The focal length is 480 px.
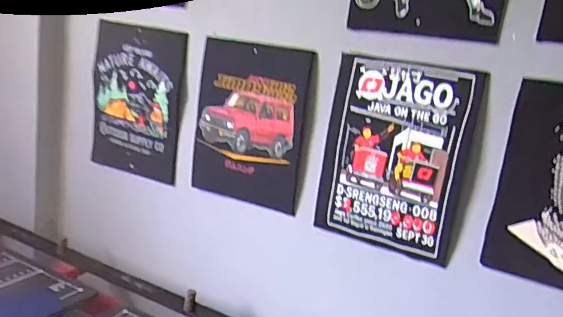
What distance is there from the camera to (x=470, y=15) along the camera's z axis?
0.942 m

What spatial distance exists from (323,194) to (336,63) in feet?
1.013

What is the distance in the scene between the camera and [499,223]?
3.170 feet

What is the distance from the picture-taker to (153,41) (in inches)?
52.67

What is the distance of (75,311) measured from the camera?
131.9cm

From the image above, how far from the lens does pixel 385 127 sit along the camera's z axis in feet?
3.398

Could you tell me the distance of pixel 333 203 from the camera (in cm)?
113.0

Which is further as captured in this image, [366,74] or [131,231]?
[131,231]

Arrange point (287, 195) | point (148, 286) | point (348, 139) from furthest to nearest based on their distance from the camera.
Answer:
point (148, 286) > point (287, 195) > point (348, 139)

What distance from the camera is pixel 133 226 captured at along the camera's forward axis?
5.013 feet

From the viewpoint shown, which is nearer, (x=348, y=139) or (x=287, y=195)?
(x=348, y=139)

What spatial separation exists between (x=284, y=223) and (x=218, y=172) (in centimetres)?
22.8

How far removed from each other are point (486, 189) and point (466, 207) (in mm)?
57

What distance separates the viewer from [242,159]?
1235 mm

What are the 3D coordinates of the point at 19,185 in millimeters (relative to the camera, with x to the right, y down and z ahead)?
(-935, 97, 1699)

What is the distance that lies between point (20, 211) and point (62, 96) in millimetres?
465

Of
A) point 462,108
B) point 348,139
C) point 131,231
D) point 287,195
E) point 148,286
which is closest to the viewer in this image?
point 462,108

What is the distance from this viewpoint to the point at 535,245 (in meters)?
0.932

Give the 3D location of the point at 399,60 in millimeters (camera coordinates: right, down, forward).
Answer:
(252, -210, 1019)

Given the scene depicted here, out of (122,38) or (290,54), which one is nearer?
(290,54)

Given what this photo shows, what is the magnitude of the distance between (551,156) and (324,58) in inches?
20.02

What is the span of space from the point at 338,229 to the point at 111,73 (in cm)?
82.0

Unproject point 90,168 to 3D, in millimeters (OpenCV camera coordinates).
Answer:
(-624, 33, 1554)
